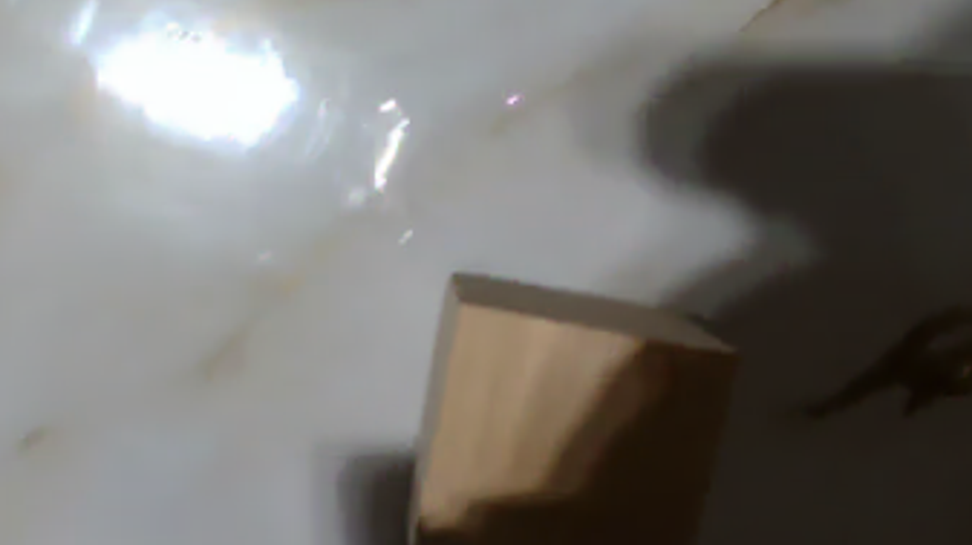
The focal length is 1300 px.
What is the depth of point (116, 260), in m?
0.278
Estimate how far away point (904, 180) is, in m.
0.263
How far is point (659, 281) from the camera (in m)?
0.270
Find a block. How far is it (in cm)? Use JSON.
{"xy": [581, 382], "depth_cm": 22.7}
